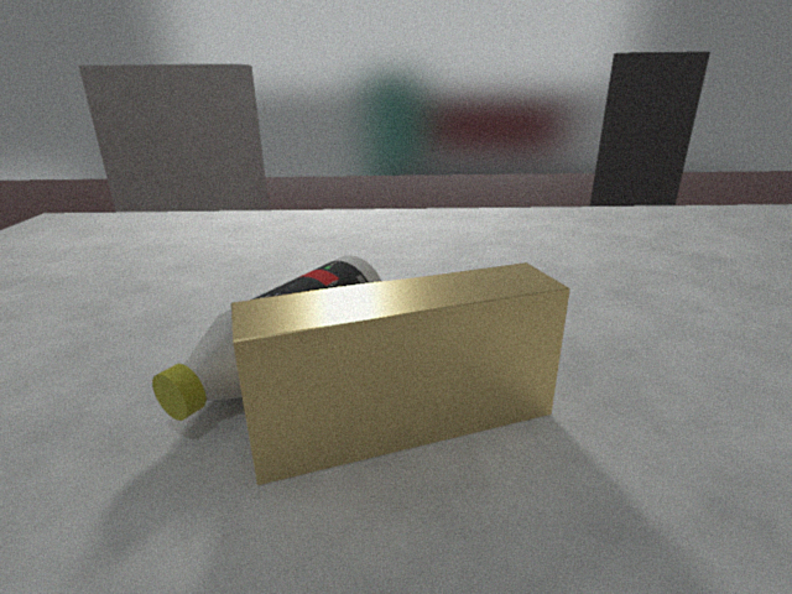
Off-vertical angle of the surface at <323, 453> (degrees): 0°
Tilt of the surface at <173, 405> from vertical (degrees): 0°
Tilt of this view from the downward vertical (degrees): 66°
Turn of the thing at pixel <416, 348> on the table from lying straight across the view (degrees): 18°
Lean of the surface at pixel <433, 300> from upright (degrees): 90°
